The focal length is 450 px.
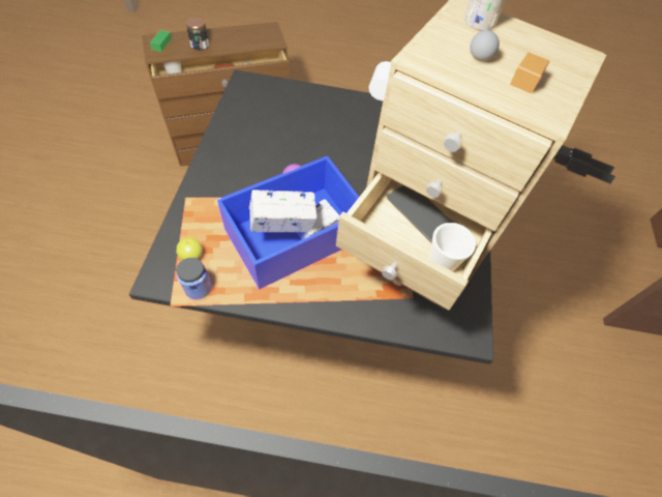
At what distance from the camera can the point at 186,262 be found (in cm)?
97.9

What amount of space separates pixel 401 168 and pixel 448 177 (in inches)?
3.47

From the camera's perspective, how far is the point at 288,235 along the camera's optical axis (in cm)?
114.6

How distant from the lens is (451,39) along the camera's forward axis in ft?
2.295

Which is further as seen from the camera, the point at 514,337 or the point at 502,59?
the point at 514,337

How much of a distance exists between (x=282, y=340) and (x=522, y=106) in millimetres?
1371

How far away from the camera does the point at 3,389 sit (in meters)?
0.498

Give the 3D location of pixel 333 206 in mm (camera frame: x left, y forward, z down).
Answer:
(-7, 1204, -113)

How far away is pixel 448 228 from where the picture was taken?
0.822 m

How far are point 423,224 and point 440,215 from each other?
4.3 centimetres

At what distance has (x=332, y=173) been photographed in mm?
1139

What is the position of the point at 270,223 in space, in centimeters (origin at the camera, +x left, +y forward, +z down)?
(13.6, 100.5, -5.7)

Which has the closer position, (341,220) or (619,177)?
(341,220)

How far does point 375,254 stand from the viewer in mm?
811

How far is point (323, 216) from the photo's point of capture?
110.0cm

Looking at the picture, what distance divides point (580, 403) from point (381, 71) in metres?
1.488

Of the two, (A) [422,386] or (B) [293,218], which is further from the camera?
(A) [422,386]
